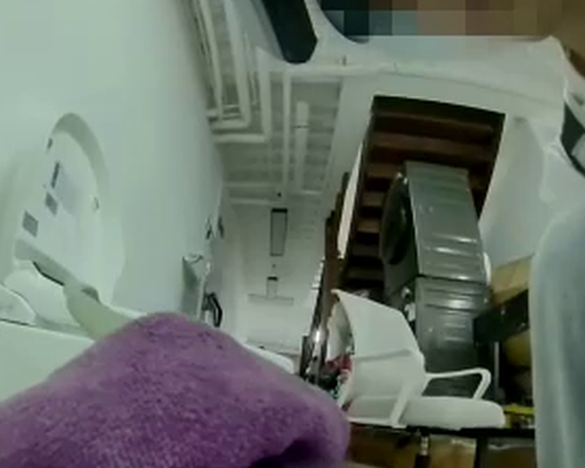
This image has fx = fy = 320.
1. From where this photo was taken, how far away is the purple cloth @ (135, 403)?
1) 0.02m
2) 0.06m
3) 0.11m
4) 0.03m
2
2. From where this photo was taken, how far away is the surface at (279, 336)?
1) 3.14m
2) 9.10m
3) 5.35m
3
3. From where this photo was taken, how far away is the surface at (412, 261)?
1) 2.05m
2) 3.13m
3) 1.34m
1
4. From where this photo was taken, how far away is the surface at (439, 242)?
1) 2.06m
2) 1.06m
1
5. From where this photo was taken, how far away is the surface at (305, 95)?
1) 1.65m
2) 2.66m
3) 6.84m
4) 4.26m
2
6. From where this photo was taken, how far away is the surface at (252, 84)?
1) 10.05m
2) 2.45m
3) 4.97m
2
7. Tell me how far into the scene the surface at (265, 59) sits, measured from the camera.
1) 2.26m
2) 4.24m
1
